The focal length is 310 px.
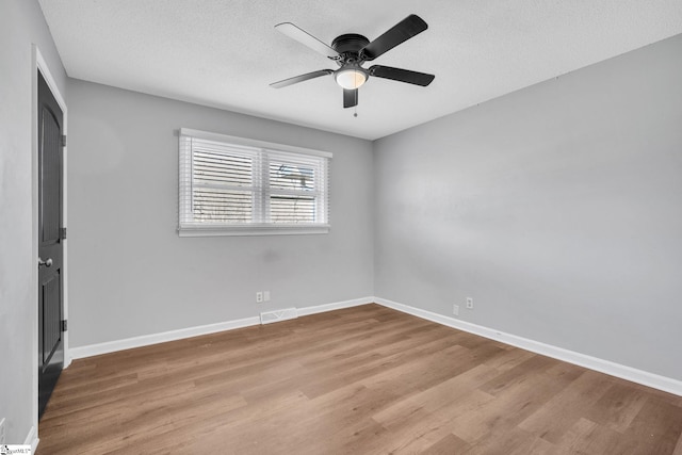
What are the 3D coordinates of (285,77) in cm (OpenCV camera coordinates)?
(-52, -141, 291)

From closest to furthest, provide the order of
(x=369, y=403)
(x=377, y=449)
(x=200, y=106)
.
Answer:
(x=377, y=449)
(x=369, y=403)
(x=200, y=106)

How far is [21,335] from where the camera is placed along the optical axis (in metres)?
1.57

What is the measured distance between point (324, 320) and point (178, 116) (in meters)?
2.96

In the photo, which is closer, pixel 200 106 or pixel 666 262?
pixel 666 262

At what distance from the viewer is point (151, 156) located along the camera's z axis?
3240 millimetres

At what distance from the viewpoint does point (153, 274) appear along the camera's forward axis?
324 centimetres

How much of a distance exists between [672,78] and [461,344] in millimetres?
2770

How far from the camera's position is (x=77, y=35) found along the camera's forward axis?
2258 millimetres

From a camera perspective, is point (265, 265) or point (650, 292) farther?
point (265, 265)

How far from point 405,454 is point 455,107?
342 centimetres

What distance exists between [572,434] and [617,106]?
2.50 m

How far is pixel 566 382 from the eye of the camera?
8.01 feet

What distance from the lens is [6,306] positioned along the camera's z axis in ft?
4.53

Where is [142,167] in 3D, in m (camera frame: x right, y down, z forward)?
(-2.04, -0.61, 3.19)

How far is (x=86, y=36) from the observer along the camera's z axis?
2.27 metres

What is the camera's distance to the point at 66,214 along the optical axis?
2.78m

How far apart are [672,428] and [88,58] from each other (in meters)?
4.89

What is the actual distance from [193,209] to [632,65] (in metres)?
4.23

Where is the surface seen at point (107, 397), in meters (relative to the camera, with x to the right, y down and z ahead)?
(-1.67, 1.21, 2.21)

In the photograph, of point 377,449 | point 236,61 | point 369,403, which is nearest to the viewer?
point 377,449

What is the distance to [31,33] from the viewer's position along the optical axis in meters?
1.77
